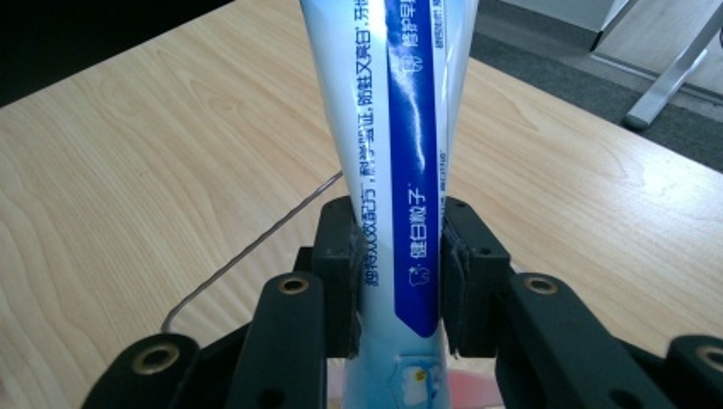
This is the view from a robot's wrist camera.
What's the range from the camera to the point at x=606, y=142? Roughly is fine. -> 11 in
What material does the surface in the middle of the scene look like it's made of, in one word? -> Wood
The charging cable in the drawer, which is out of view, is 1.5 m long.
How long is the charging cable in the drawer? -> 1.5 m
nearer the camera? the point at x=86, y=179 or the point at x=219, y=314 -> the point at x=219, y=314
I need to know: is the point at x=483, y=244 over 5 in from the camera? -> no
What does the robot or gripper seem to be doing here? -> Gripping and moving a toothpaste tube
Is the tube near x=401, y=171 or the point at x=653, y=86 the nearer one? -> the tube near x=401, y=171
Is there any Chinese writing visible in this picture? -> Yes, there is Chinese writing visible.
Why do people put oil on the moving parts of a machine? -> Oil reduces friction and wear so the parts move smoothly.
